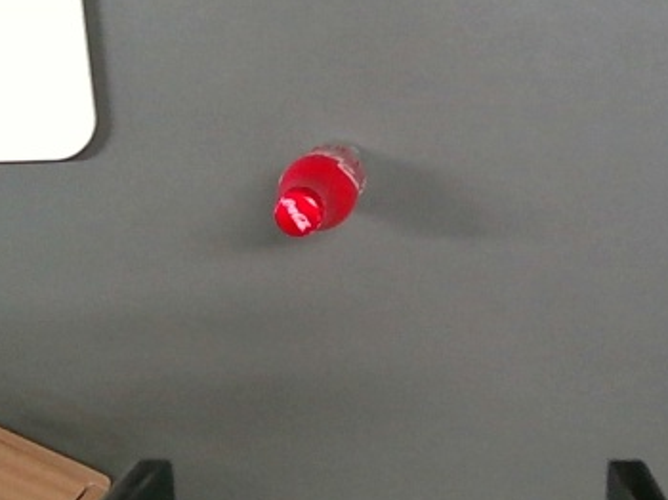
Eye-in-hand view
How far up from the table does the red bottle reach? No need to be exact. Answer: approximately 18 cm
